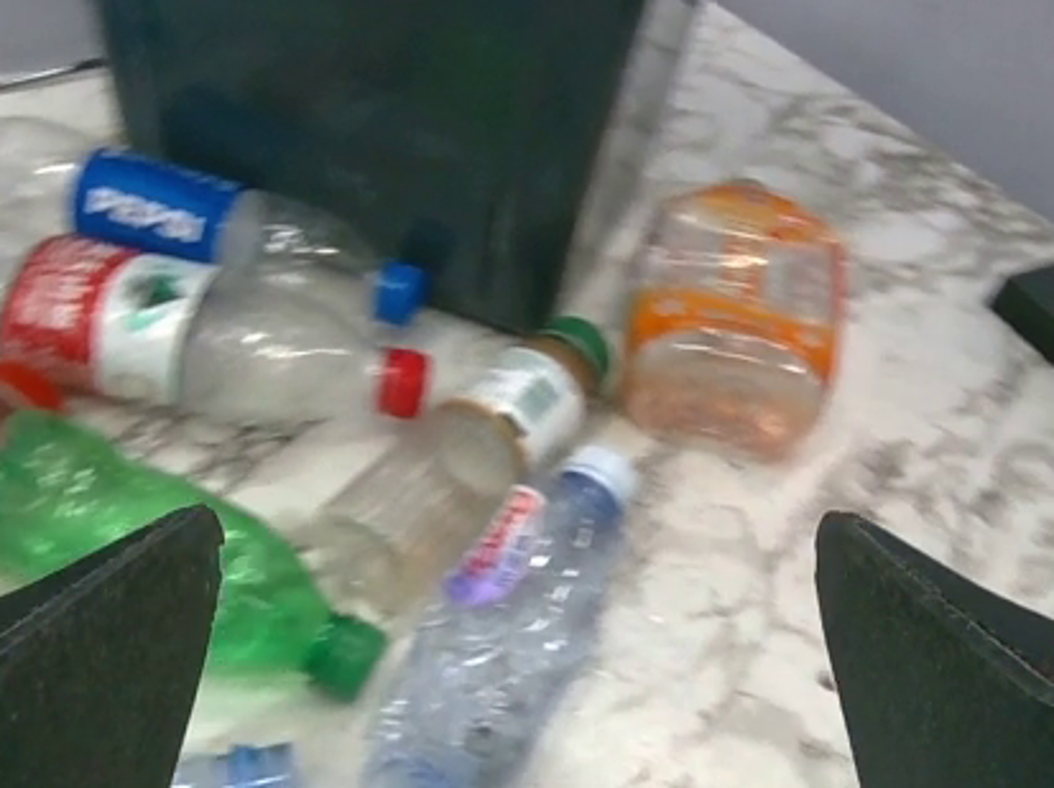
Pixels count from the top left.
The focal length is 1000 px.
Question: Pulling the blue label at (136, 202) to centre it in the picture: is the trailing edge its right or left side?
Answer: Left.

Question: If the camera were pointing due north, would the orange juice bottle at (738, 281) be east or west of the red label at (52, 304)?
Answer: East.

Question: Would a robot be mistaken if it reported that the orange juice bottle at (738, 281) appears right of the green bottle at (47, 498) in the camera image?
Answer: No.

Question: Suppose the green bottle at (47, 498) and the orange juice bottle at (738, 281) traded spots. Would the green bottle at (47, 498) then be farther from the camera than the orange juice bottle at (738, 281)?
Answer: Yes.

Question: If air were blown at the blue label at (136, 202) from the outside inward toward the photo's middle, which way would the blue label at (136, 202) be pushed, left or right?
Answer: Right.

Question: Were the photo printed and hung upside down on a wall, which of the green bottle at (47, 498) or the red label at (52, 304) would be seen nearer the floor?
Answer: The red label.

